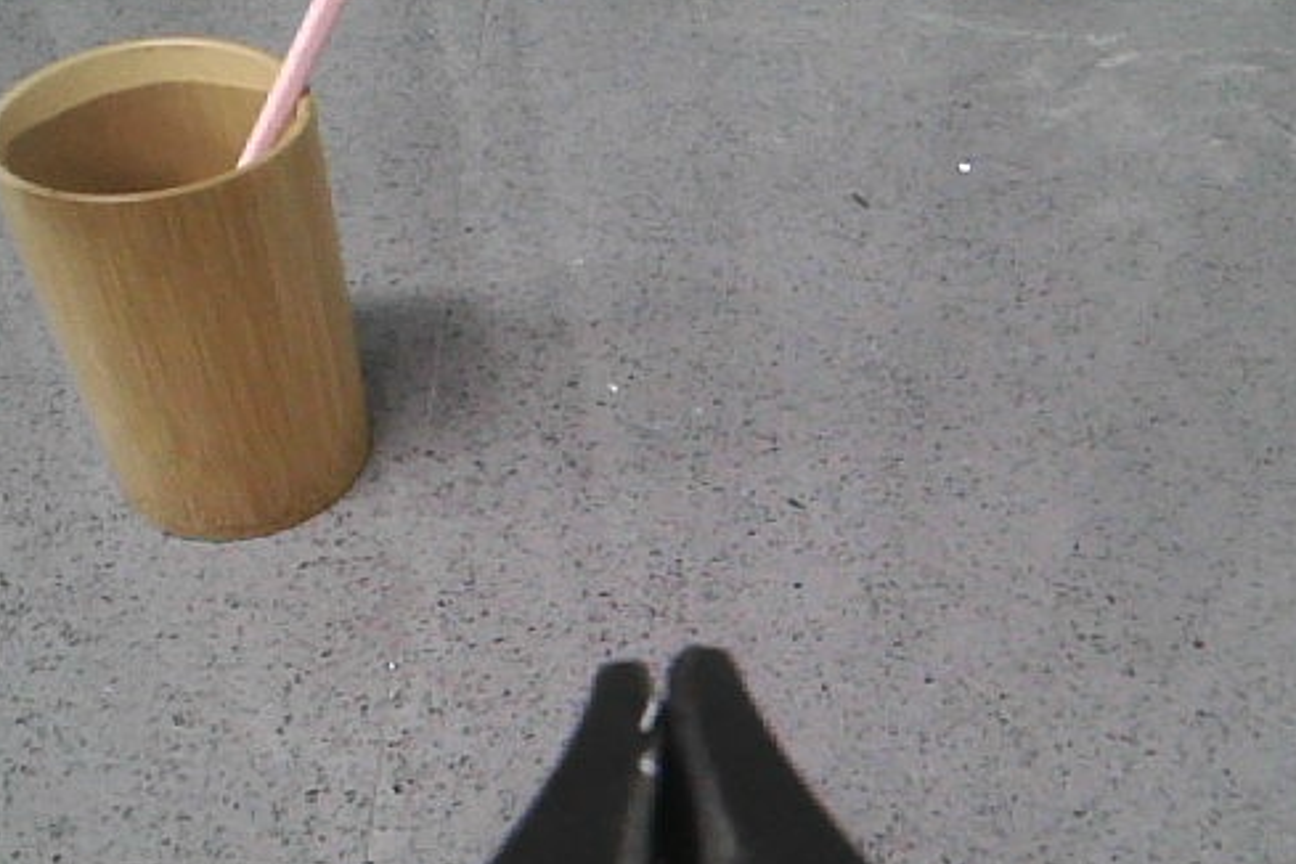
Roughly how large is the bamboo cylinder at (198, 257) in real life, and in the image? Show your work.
Physical span ≈ 14.6 cm
Edges: (111, 46), (306, 515)
Span in the image = √((306 − 111)² + (515 − 46)²) = 508 px
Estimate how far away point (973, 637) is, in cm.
38.7
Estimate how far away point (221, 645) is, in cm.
37.7
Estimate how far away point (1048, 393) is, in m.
0.464
